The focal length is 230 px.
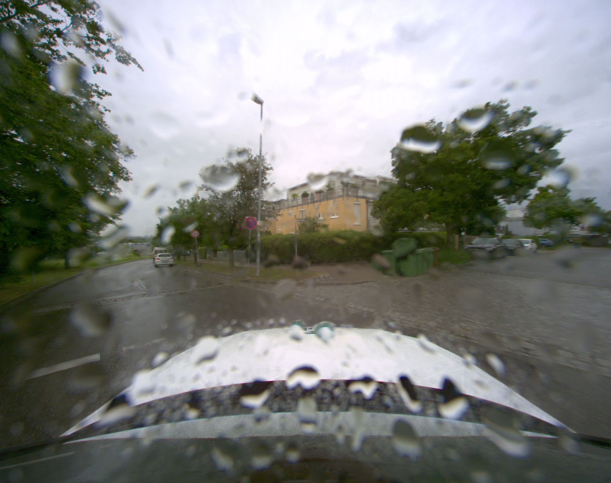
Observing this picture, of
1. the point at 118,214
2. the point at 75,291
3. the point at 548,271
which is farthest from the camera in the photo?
the point at 118,214

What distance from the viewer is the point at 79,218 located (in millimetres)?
18780

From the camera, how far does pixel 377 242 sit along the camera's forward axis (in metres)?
14.9

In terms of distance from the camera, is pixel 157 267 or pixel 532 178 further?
pixel 157 267

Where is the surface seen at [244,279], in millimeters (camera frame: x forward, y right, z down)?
(10449, -2984, 1781)

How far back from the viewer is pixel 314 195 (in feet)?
93.7

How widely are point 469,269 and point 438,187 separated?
14.0ft

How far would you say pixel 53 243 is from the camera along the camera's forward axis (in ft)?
34.7

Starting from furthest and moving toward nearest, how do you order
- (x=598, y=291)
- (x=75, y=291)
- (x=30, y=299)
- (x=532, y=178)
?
(x=532, y=178) > (x=75, y=291) > (x=30, y=299) > (x=598, y=291)

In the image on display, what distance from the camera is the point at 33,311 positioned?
5791 mm

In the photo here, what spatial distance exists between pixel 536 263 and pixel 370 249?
10.3 metres

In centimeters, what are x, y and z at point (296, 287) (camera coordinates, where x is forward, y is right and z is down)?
(780, -45, 161)

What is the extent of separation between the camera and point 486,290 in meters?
6.72

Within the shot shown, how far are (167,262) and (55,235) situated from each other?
15.6 meters

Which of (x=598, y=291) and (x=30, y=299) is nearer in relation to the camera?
(x=598, y=291)

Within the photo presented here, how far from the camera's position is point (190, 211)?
2098 cm

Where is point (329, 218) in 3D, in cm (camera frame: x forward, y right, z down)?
(2325, 205, -223)

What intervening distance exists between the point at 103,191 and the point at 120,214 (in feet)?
48.4

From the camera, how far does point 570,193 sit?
32242 millimetres

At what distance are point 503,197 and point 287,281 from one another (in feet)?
45.0

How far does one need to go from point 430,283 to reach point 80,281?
1736 cm

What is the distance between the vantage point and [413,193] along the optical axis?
11.5m

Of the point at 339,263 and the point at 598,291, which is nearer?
the point at 598,291
